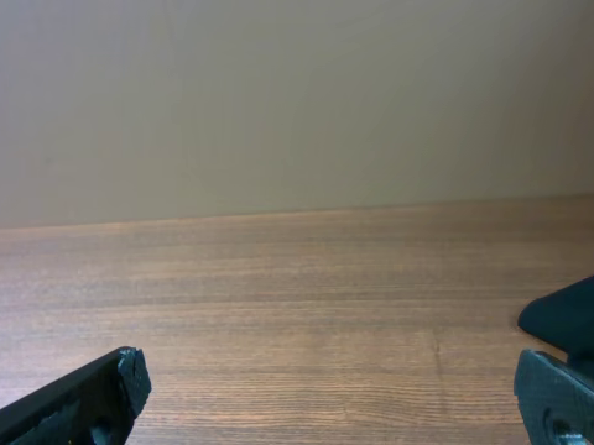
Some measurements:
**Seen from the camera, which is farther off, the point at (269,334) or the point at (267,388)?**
point at (269,334)

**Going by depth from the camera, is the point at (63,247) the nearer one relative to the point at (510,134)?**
No

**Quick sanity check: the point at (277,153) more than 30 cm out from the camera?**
Yes

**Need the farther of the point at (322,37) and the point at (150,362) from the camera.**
point at (322,37)

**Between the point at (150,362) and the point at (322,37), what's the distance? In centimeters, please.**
42.2

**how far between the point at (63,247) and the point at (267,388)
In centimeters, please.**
44.4

